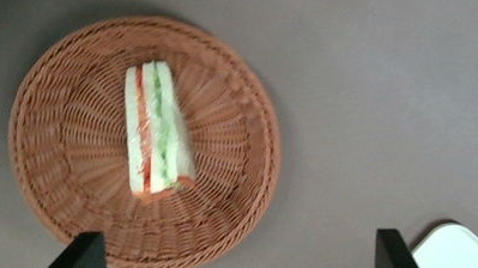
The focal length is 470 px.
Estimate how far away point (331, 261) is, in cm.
60.0
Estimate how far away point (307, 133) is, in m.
0.567
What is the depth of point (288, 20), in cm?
54.0
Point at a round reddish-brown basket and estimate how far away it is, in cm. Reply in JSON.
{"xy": [60, 147], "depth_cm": 53.8}
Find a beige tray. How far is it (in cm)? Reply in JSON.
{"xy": [470, 261], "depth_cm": 60.6}
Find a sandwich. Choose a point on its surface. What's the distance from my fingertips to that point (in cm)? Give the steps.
Where the fingertips would meet: pixel (268, 230), depth: about 16.3 cm
Sandwich: pixel (156, 128), depth: about 46.1 cm
Forward = object depth - fingertip depth = 46.1 - 16.3 = 29.8 cm
Right of the fingertips: about -13.3 cm
Down from the fingertips: about -0.6 cm
Straight-line distance = sqrt(forward^2 + right^2 + down^2) = sqrt(29.8^2 + (-13.3)^2 + (-0.6)^2) = 32.6 cm
